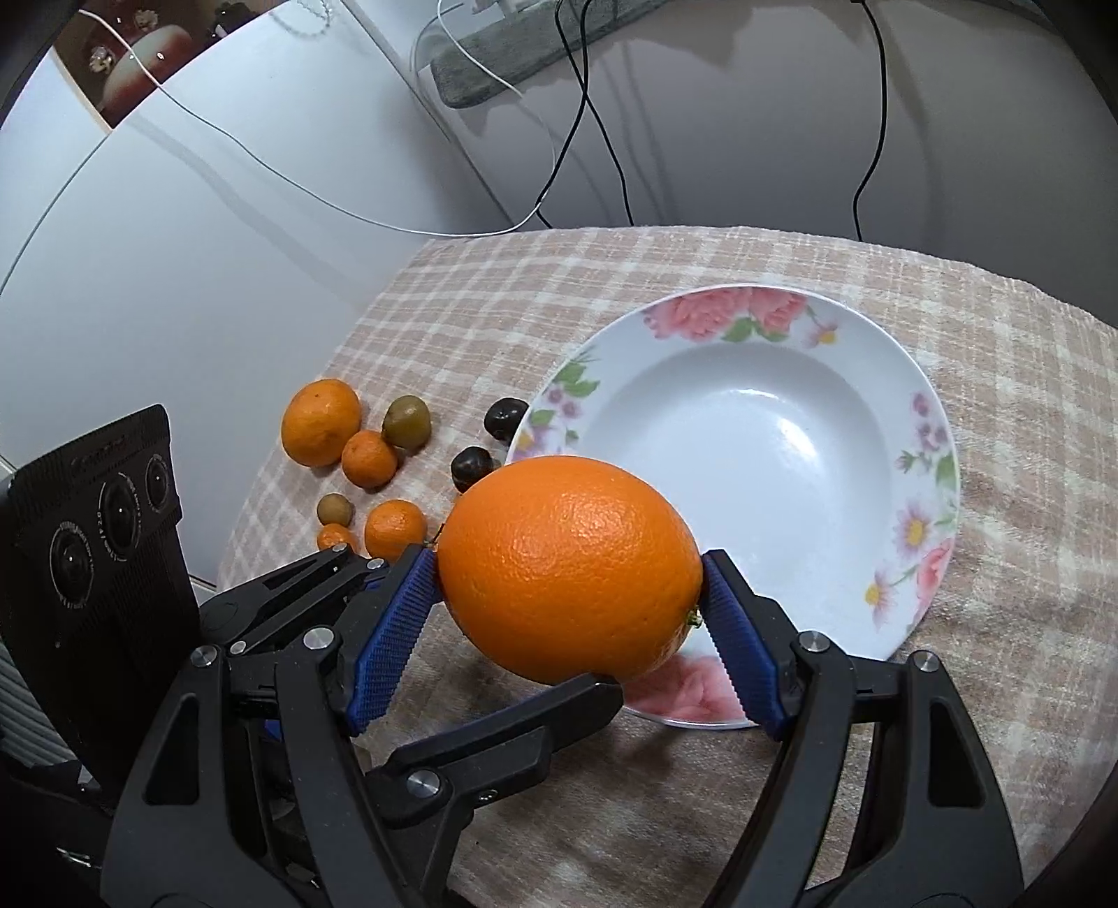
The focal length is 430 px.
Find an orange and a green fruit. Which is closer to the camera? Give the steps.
Orange: at (570, 566), depth ~ 9.0 cm
Green fruit: at (407, 422), depth ~ 25.9 cm
Depths: 9.0 < 25.9
Answer: orange
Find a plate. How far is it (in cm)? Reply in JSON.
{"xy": [930, 448], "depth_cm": 11.0}
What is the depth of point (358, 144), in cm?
36.7
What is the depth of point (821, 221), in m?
0.326
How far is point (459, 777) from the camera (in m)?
0.065
